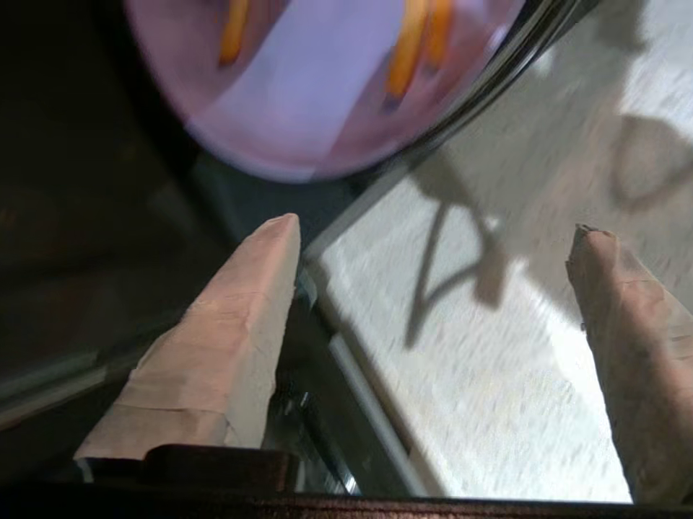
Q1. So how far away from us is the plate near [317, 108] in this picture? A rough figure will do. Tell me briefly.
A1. It's about 199 millimetres away.

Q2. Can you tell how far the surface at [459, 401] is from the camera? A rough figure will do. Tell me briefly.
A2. 264 millimetres, roughly.

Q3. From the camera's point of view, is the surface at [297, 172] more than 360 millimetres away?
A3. no

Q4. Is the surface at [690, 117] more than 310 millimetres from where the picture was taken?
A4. no

